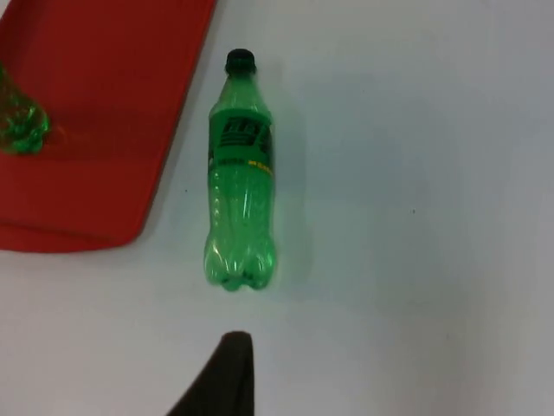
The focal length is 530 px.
The bottle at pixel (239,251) is fixed in place; which horizontal direction should the red tray at pixel (106,65) be shifted to reach it?
right
Is the bottle narrow enough for a 3 cm grip? Write 1 for yes and 0 for no.
0
To get to the bottle, does the red tray at pixel (106,65) need to travel up or down in the frame?
down
